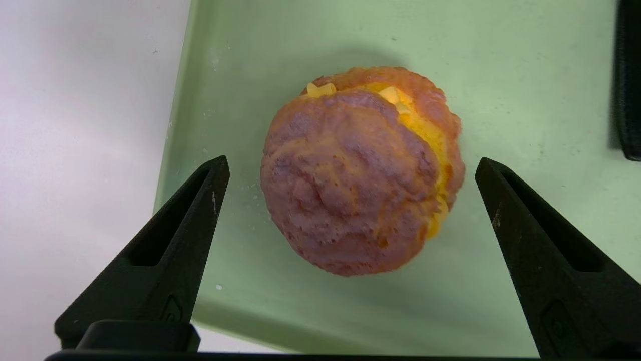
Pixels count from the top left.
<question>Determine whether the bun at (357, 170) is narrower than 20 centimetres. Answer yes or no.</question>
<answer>Yes</answer>
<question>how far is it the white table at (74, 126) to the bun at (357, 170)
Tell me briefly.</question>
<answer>Around 14.7 centimetres.</answer>
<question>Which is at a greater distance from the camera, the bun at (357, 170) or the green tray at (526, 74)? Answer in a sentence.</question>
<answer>My answer is the green tray.</answer>
